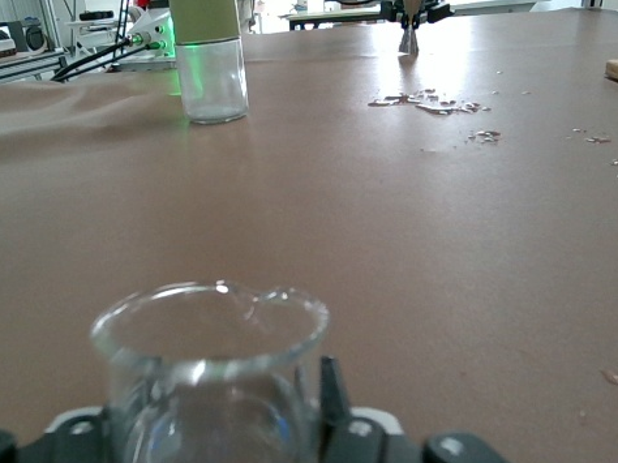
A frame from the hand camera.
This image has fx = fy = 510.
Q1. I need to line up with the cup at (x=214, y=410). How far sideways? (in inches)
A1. left: 0.1 inches

